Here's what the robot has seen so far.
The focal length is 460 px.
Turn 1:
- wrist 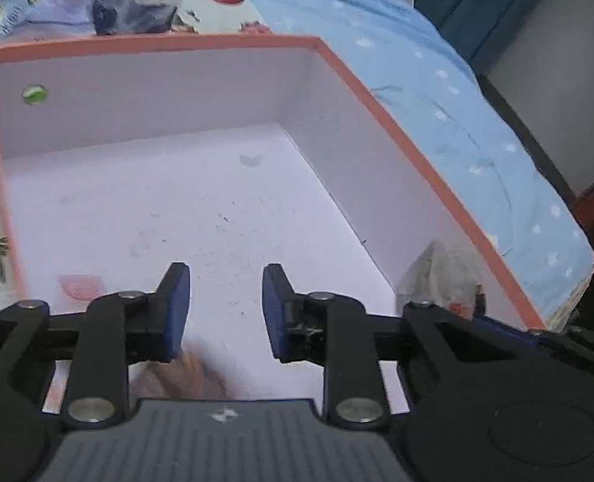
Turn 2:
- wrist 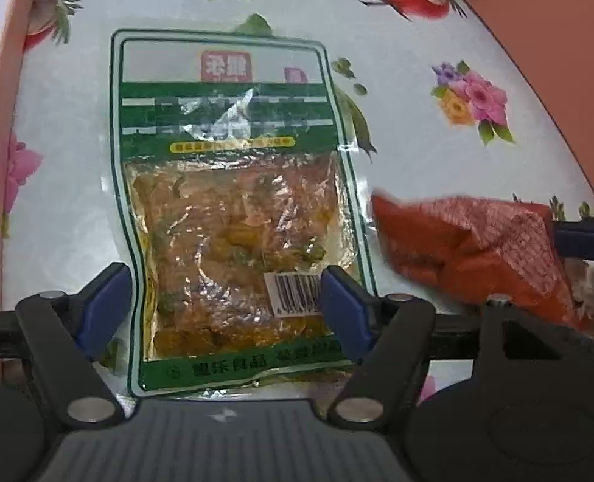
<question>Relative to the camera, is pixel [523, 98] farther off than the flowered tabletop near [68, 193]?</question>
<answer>yes</answer>
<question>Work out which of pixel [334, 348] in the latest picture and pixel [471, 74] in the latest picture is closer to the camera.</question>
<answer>pixel [334, 348] in the latest picture</answer>
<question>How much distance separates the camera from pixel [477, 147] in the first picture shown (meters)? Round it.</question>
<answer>0.67 m</answer>
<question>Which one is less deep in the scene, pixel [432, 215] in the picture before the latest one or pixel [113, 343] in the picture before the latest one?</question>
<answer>pixel [113, 343] in the picture before the latest one</answer>
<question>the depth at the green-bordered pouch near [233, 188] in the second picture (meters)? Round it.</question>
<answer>0.18 m</answer>
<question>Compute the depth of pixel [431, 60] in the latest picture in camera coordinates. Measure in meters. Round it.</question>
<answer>0.25 m</answer>
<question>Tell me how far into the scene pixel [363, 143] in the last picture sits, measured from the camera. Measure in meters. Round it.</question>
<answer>0.21 m</answer>
